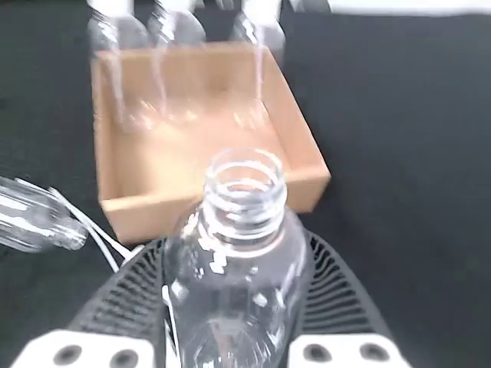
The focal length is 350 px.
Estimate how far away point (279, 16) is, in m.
0.41
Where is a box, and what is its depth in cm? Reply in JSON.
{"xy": [150, 170], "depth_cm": 28.0}
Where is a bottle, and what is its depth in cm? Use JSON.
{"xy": [36, 224], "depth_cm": 24.9}
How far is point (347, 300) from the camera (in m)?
0.09
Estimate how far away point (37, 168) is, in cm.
27.6
